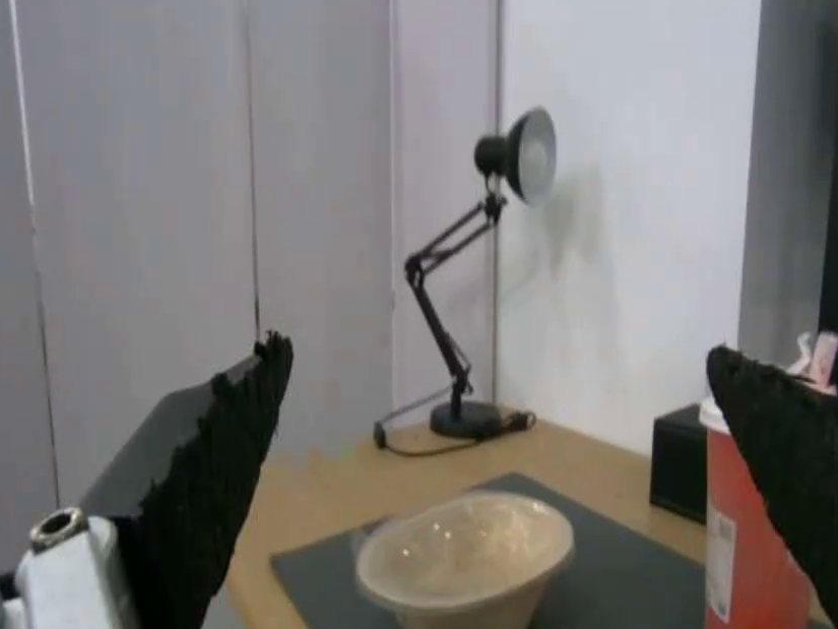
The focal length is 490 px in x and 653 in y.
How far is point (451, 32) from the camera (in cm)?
119.3
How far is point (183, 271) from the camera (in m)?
1.057
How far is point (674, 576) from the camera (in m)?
0.537
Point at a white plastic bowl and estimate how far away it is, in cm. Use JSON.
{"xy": [462, 570], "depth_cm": 48.4}
